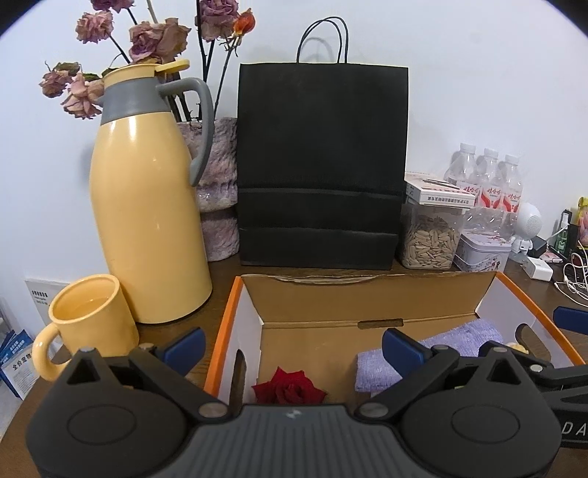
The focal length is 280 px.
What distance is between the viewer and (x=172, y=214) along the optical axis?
0.917 feet

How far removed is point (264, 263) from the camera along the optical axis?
17.78 inches

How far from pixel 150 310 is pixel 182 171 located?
0.560 feet

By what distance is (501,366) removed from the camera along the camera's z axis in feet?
0.244

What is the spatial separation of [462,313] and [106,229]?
45.8 centimetres

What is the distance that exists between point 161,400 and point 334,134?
15.12 inches

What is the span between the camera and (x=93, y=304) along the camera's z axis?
264 mm

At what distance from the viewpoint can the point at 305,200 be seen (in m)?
0.406

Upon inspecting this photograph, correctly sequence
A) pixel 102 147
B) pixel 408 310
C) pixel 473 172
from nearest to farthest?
pixel 102 147
pixel 408 310
pixel 473 172

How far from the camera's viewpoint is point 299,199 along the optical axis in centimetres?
40.6

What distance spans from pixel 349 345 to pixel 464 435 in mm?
249

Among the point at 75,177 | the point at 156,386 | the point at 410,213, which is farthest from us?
the point at 75,177

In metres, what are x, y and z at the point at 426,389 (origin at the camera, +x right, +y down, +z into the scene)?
(0.039, 0.037, 0.068)

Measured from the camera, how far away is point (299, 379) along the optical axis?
0.683ft

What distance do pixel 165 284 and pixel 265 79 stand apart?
31.6 centimetres

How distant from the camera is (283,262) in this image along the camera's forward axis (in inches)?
17.68

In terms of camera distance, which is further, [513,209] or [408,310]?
[513,209]

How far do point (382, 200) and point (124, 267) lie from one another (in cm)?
36.4

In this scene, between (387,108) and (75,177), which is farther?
(75,177)

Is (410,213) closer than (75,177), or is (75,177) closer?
(410,213)

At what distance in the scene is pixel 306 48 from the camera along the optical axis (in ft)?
1.239

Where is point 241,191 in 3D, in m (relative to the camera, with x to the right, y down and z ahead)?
(-0.082, -0.114, 0.405)

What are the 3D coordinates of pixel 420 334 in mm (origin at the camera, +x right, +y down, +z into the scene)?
(151, 83, 295)
